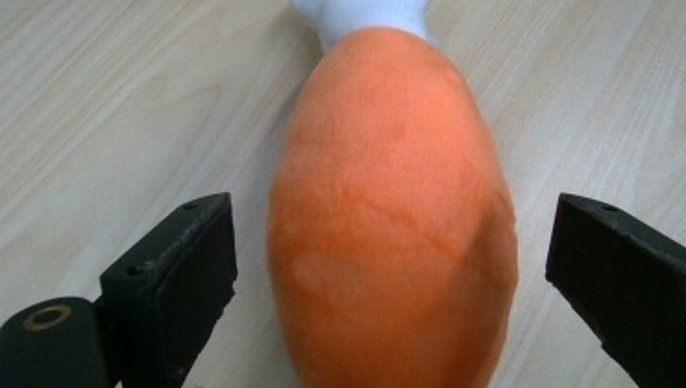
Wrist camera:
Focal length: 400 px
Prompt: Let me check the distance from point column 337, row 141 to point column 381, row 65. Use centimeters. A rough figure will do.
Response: about 3 cm

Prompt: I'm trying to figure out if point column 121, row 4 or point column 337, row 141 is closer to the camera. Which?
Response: point column 337, row 141

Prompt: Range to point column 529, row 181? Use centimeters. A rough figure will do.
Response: about 16 cm

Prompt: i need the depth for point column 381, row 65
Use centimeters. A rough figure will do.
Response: about 12 cm

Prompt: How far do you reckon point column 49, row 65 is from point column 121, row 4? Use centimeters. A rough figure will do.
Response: about 4 cm

